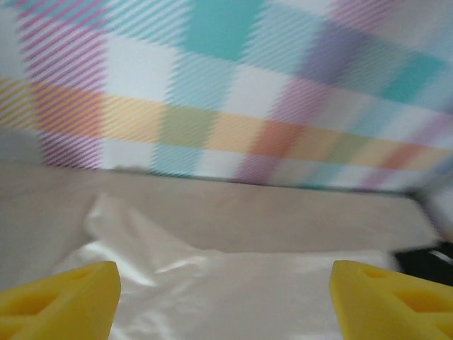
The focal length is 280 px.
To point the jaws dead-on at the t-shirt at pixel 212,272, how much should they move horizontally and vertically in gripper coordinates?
1.6 centimetres left; 27.0 centimetres down
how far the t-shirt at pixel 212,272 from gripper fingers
about 37.7 centimetres
